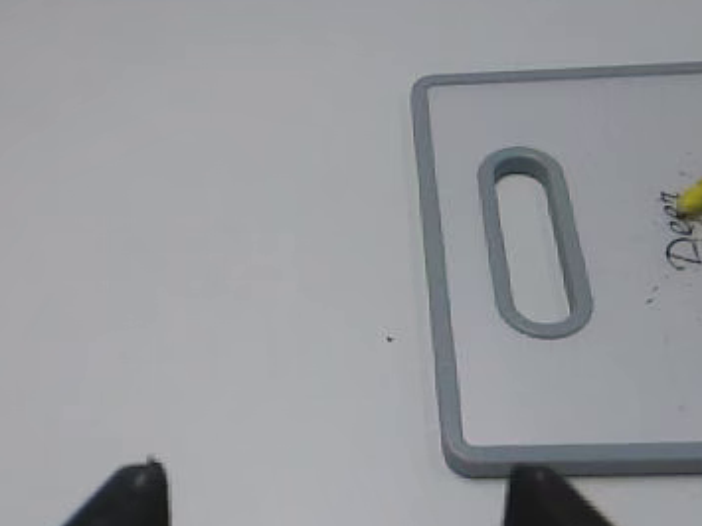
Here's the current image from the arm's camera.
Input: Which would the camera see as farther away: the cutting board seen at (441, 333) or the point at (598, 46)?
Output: the point at (598, 46)
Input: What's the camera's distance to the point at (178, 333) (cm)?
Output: about 41.5 cm
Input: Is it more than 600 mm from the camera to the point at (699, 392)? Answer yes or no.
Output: no
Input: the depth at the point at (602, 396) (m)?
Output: about 0.383 m
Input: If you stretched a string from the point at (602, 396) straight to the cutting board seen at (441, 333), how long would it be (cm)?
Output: about 6.8 cm
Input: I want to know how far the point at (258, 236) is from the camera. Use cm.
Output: about 44.9 cm
